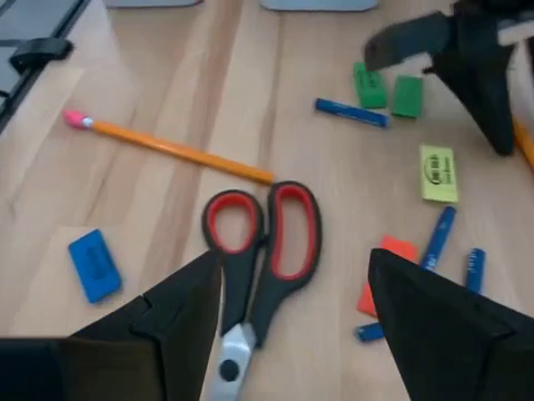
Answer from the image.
Q: If a vertical line through the gripper splits the frame and I delete the piece lacking the yellow eraser, is it the left or right piece that gets deleted?
A: left
Q: Turned upside down, would this picture show the yellow eraser on the gripper's right?
A: no
